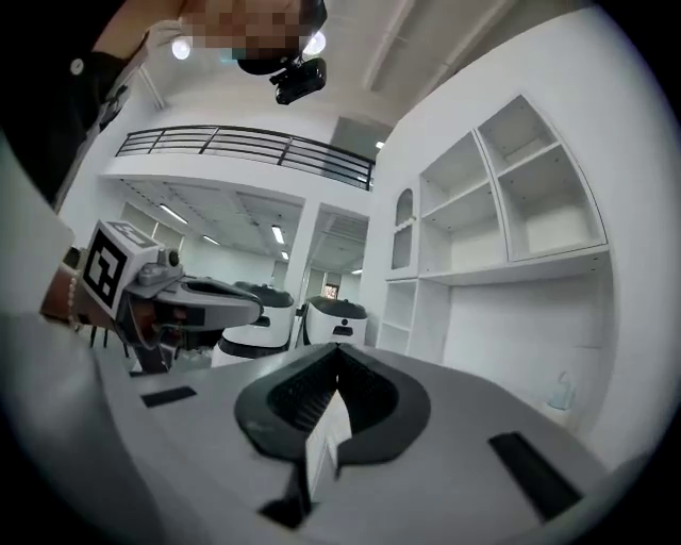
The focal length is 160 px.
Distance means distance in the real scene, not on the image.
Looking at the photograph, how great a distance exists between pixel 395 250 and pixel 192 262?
24.965 feet

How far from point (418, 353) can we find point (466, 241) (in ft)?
2.096

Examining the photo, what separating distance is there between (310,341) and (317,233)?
9.298 feet

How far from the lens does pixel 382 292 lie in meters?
1.530

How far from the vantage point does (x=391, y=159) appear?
196.4 centimetres

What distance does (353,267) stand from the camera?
19.246 ft

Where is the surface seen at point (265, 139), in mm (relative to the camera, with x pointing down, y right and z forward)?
(-2298, -1347, 2278)

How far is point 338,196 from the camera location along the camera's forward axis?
2.312 metres

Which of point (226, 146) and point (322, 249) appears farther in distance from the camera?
point (322, 249)

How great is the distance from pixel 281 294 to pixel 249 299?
3.750 feet

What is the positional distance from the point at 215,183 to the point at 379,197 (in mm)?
2540

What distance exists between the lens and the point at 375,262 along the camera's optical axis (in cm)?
185.1

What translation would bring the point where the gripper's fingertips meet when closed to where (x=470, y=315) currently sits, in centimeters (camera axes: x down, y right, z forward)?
(18.0, 64.3, 53.5)

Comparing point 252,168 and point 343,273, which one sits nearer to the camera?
point 252,168

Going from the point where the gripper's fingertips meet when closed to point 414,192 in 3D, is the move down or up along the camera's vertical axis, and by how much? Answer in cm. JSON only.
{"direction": "up", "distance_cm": 50.9}

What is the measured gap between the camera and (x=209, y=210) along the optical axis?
3.225 meters

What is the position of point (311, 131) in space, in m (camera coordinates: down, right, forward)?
(-2.831, -0.607, 2.715)

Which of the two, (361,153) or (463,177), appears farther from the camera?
(361,153)

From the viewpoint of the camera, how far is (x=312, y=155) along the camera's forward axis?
98.69 inches

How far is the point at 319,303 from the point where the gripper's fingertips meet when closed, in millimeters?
1287

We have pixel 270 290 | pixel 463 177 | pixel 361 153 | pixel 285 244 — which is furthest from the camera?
pixel 285 244

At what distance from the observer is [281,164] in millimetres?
2335

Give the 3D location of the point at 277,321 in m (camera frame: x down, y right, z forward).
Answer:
(0.395, -0.462, 1.095)

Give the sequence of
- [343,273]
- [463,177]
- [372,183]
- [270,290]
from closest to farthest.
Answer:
[463,177], [270,290], [372,183], [343,273]

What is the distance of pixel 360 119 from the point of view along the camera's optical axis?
2.886 m

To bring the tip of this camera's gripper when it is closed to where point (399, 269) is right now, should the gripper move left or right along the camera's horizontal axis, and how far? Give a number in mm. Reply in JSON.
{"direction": "right", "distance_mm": 341}

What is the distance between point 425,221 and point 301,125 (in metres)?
3.573
